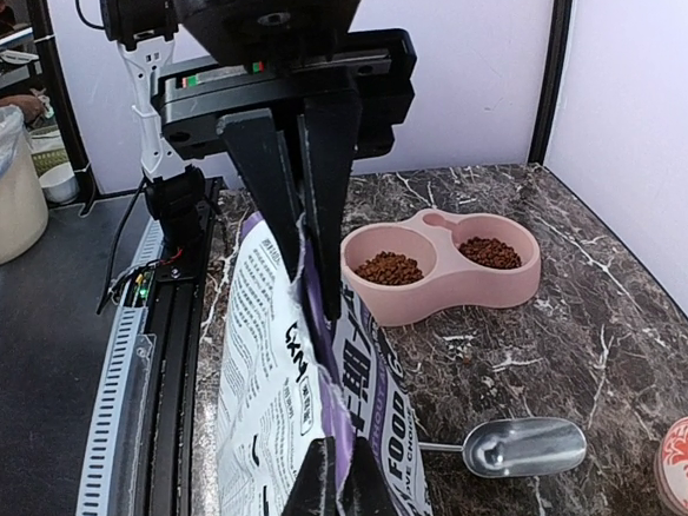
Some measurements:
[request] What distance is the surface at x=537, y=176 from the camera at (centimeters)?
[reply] 79.4 centimeters
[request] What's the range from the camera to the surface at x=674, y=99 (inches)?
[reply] 18.2 inches
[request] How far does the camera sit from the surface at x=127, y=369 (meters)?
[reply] 0.435 meters
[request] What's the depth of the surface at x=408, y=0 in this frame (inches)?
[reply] 24.8 inches
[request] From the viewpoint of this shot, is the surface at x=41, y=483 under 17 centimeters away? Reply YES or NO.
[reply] NO
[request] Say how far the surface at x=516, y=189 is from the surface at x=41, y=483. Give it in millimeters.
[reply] 893 millimeters
